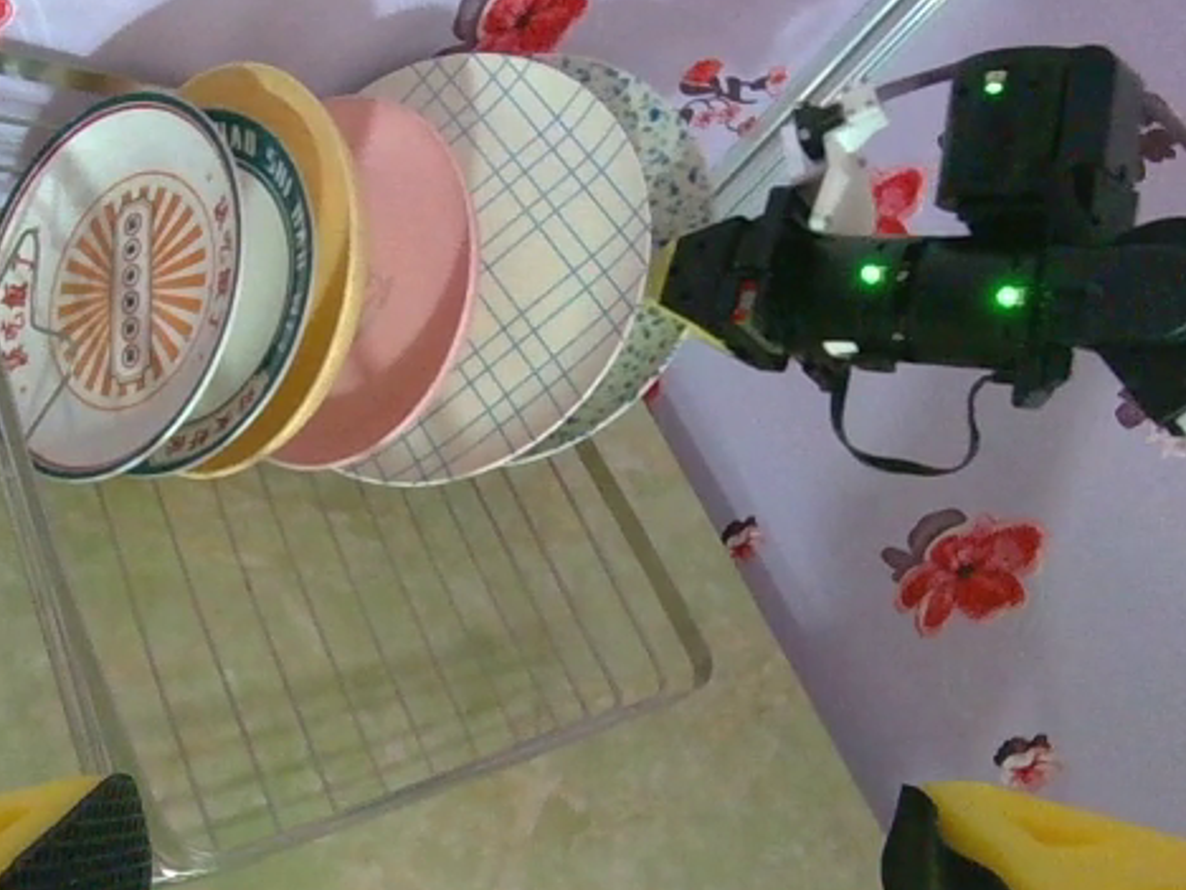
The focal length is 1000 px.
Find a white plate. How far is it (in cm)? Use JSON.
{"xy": [548, 163], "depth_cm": 54.7}
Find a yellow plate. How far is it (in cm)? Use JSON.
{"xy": [257, 90], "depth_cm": 46.1}
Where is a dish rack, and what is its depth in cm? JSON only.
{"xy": [300, 652], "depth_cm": 51.9}
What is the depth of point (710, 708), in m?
0.682
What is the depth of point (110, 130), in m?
0.469
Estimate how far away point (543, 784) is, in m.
0.561
